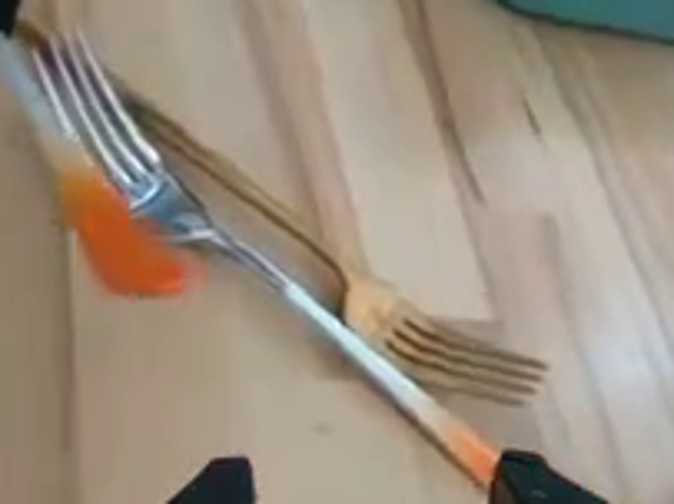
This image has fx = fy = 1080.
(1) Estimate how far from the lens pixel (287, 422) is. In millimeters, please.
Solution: 280 millimeters
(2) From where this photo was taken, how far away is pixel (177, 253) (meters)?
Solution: 0.299 meters
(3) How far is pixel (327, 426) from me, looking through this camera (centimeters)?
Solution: 28.5 centimeters
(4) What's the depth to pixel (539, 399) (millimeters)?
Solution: 327 millimeters
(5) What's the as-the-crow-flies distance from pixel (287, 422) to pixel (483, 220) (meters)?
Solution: 0.121 meters
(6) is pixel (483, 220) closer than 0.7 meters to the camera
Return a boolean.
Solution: true
